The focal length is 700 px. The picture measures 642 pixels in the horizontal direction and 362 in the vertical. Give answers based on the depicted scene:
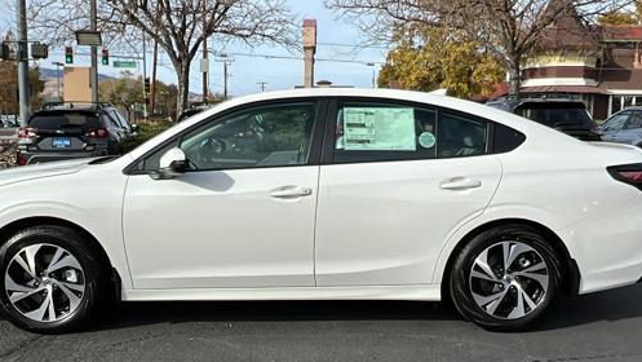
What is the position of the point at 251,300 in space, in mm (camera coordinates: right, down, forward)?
(-477, 817, 4752)

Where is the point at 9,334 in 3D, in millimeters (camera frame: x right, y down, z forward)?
(-2054, 1010, 4527)

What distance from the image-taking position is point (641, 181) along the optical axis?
4.73m

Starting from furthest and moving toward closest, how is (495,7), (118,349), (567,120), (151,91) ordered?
(151,91) → (495,7) → (567,120) → (118,349)

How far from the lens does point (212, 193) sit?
440 cm

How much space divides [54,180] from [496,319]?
9.87 ft

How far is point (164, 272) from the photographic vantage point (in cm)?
447

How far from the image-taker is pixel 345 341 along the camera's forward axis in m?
4.46

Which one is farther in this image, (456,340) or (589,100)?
(589,100)

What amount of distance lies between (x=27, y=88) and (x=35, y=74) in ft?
208

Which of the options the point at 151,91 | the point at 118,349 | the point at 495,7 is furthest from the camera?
the point at 151,91

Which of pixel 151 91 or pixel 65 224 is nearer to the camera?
pixel 65 224

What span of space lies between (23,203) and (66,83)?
1979 inches

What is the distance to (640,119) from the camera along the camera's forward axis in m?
13.0

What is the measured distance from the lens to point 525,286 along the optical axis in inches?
183

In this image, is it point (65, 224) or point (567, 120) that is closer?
point (65, 224)

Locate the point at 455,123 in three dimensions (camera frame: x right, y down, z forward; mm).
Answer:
(893, -382, 4688)

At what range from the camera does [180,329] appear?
183 inches

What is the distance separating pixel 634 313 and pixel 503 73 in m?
47.6

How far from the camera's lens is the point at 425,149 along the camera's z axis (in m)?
4.62

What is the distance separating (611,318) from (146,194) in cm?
336

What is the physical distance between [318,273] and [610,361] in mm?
1843

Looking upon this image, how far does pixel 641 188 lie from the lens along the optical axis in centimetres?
473
